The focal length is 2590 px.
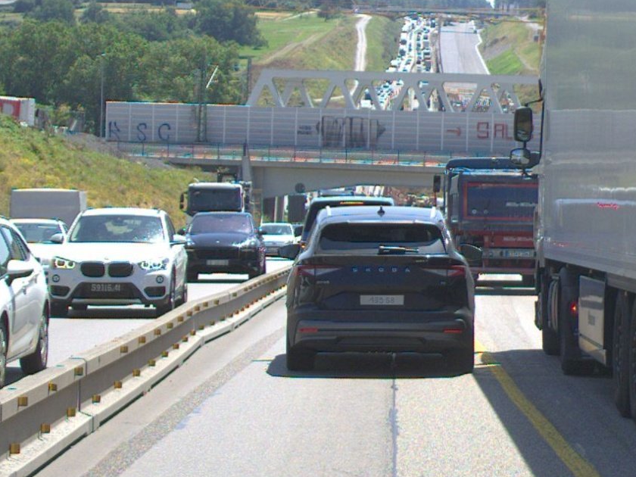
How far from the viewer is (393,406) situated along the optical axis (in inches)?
803

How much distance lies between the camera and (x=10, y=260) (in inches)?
941

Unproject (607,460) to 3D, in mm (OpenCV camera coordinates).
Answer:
(1792, 1368, 15998)

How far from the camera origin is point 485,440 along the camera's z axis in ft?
57.1

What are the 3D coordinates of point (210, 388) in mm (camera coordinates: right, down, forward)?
(-923, 1276, 22223)

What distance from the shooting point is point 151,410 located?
1959 centimetres

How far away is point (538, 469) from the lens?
608 inches

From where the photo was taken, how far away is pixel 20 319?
22048 millimetres

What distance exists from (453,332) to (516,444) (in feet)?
22.4

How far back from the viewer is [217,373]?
79.9 ft

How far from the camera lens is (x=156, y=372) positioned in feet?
69.7

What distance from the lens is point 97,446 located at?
16.7 metres

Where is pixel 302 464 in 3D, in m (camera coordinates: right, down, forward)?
(-0.09, 1.35, 15.62)
